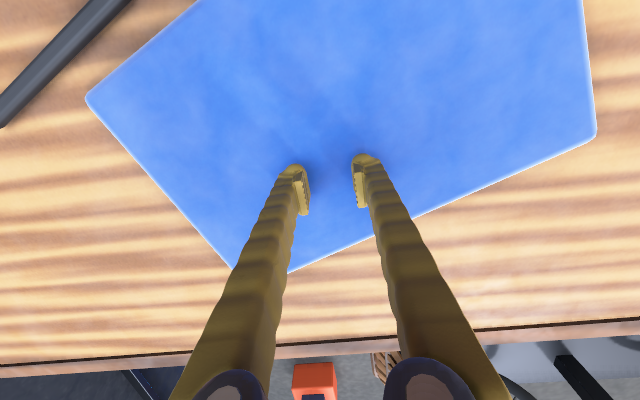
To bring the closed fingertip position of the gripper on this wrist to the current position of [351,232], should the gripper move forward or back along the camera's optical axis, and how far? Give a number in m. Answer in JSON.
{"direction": "forward", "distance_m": 0.045}

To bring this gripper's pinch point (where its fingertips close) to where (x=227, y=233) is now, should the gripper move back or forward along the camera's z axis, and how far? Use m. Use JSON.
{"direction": "forward", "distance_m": 0.052}

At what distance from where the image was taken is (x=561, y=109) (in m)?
0.217

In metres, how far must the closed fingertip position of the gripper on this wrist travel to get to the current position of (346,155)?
0.032

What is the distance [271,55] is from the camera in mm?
208

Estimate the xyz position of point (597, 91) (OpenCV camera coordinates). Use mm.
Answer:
(264, -103, 229)

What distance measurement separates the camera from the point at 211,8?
0.196 metres

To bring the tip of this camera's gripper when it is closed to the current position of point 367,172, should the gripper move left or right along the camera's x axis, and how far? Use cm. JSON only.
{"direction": "right", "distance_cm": 2.9}

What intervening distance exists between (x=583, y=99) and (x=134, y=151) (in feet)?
1.403

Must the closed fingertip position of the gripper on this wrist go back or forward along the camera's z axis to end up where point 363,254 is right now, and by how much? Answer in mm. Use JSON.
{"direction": "forward", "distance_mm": 83}

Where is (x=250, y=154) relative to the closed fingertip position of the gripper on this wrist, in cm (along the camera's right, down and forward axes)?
(-8.1, -2.8, 1.2)

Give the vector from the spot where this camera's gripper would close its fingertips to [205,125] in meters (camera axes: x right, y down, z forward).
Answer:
(-0.122, -0.054, 0.002)

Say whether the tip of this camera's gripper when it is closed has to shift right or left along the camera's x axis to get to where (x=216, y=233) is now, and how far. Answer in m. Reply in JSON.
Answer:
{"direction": "left", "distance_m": 0.133}

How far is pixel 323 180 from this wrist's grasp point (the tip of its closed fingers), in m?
0.022

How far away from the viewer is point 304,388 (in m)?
1.674

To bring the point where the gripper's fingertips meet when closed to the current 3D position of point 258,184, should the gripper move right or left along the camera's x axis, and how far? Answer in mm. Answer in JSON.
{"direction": "left", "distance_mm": 76}

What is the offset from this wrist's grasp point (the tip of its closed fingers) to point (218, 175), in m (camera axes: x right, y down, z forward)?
(-0.118, -0.007, 0.023)

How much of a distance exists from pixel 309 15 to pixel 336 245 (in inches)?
8.86

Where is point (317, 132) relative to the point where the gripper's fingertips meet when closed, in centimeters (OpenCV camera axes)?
(-1.2, -4.7, 0.1)

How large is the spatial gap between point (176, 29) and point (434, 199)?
0.945ft
